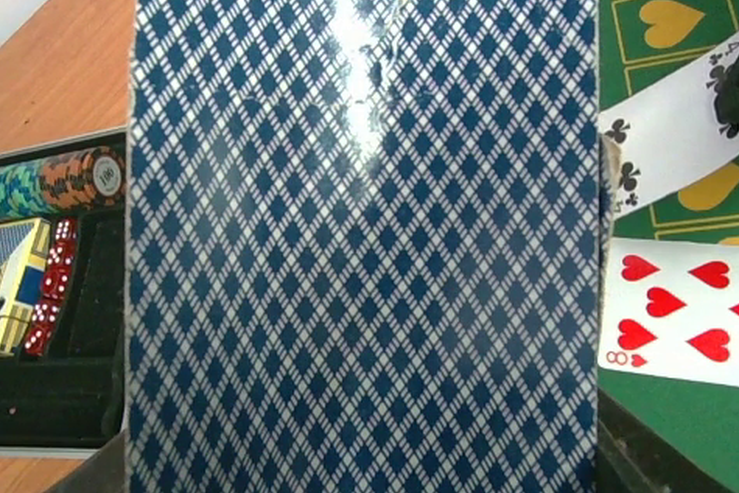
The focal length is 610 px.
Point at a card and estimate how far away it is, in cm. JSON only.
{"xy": [696, 311], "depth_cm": 25.0}
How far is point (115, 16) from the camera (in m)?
0.527
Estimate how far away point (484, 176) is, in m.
0.070
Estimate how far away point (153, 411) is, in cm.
6.3
